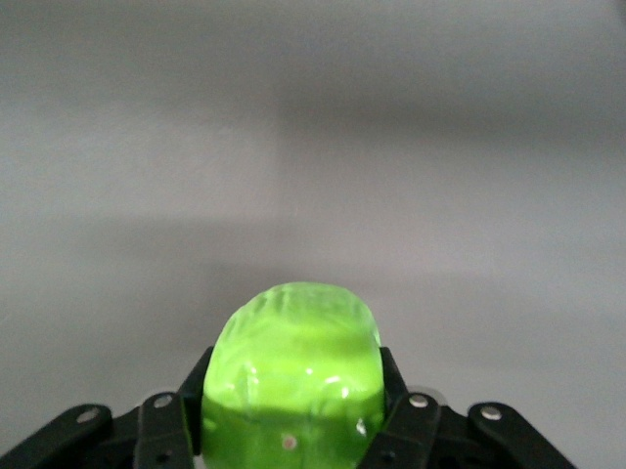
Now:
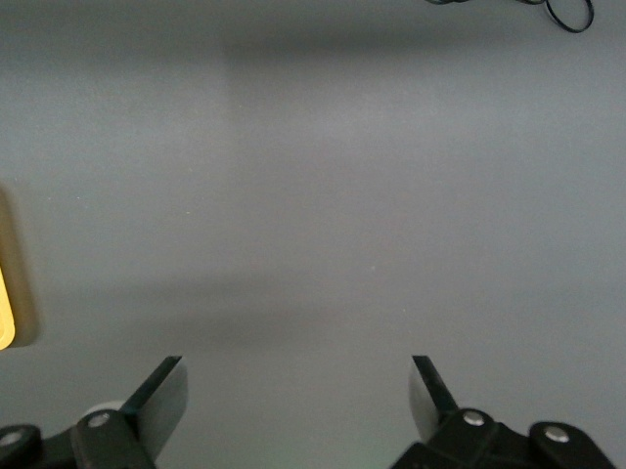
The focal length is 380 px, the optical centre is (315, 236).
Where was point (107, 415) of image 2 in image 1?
on the gripper
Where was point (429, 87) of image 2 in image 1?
out of view
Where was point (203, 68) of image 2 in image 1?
[248, 132]
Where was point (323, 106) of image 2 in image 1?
[449, 220]
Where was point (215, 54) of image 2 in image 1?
[272, 109]
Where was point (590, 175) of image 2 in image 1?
out of view
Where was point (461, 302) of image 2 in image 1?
out of view
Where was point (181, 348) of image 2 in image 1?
out of view
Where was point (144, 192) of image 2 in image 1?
[120, 323]
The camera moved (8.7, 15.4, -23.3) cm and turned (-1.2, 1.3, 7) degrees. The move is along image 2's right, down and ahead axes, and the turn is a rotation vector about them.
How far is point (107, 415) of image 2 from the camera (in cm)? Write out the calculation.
In image 1: it moves with the camera, so can't triangulate
Depth ≈ 10.8 cm
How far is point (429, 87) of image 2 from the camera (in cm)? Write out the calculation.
In image 1: out of view, so can't triangulate
Depth ≈ 53.6 cm
